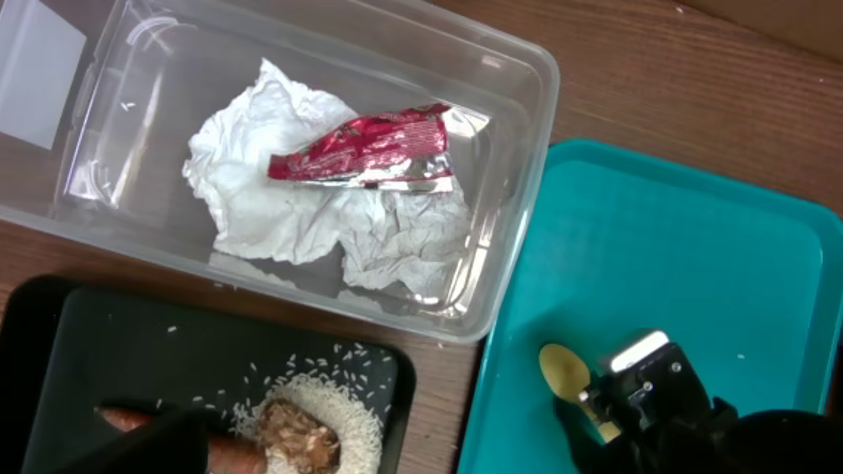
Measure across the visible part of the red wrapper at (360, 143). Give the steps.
Physical size: about 4.7 cm
Opposite edges: (360, 117), (360, 186)
Size in pixels = 186 - 117 = 69 px
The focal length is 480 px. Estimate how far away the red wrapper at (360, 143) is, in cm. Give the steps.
Depth = focal length * physical size / size in pixels = 480 * 4.7 / 69 = 32.7 cm
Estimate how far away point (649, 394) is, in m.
0.271
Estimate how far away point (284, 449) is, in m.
0.346
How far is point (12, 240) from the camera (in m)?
0.339
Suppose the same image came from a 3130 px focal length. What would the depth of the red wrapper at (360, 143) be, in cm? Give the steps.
Depth = focal length * physical size / size in pixels = 3130 * 4.7 / 69 = 213.2 cm
